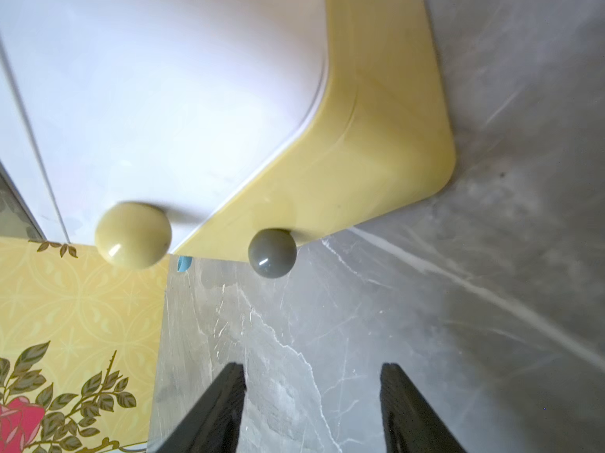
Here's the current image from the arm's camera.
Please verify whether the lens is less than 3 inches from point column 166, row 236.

nope

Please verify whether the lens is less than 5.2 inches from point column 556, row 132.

yep

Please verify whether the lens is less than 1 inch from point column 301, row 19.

nope

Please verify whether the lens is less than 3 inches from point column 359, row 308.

nope

